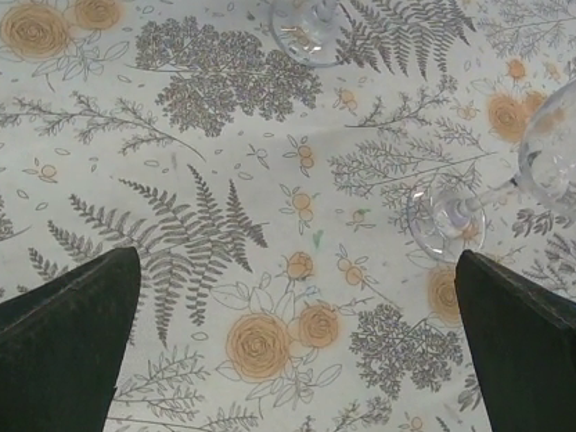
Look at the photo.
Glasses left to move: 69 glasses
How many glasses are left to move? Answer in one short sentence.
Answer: There are 69 glasses left to move.
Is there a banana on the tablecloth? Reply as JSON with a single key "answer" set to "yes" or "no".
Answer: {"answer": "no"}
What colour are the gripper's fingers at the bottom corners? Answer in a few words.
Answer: black
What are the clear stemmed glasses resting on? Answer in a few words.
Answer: a patterned tablecloth
How much distance separates the camera from the table at (294,266)?
Answer: 14 in
